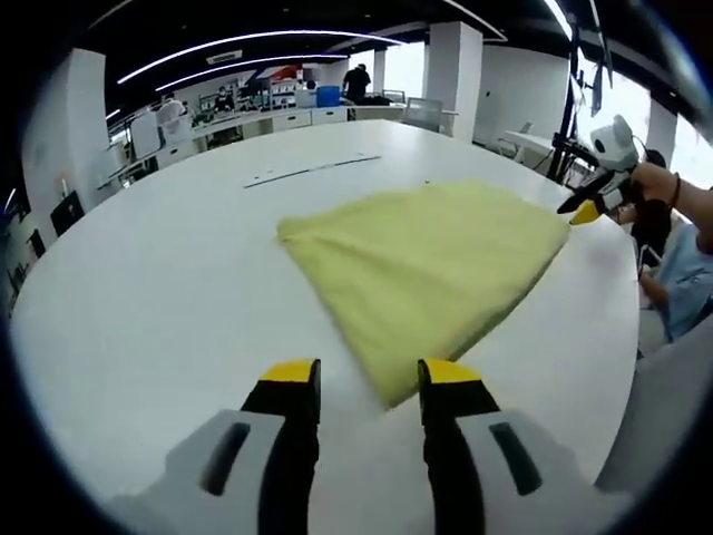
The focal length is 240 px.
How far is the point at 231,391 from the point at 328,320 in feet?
0.302

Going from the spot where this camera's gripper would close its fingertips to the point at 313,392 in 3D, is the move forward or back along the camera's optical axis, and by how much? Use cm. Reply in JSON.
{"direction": "back", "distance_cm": 4.0}

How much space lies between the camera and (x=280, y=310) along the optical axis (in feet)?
0.592

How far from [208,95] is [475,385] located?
6418mm

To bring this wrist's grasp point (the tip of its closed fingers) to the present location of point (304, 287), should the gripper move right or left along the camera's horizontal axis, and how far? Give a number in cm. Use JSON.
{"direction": "left", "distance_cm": 5.1}

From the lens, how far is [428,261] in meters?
0.214

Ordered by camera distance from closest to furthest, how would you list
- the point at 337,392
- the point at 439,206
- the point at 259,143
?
the point at 337,392, the point at 439,206, the point at 259,143

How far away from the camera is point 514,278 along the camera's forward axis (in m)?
0.201

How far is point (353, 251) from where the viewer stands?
0.739 feet

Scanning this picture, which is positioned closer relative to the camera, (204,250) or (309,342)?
(309,342)

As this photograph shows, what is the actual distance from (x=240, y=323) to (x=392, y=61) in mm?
6150

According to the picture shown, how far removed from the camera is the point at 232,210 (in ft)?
1.007

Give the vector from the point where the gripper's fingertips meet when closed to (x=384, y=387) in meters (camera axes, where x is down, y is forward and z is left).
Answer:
(0.025, 0.006, -0.014)

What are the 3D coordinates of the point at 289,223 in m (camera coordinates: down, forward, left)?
(-0.047, 0.262, 0.091)

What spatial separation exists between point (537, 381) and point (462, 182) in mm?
348

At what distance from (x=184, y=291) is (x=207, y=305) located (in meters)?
0.047

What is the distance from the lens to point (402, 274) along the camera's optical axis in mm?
200

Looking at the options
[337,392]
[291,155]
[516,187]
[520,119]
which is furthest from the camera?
[520,119]

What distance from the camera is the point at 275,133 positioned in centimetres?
79.0

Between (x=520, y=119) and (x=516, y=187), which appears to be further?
(x=520, y=119)

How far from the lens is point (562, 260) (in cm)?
23.0

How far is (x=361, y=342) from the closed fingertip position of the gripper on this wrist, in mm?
29

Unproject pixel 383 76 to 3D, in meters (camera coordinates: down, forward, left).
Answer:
(-4.546, 4.379, -0.409)

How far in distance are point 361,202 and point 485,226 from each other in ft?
0.529

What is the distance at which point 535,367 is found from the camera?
132 mm

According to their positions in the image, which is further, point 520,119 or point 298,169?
point 520,119

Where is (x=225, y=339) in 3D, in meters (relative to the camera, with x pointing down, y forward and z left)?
(0.061, 0.158, 0.114)
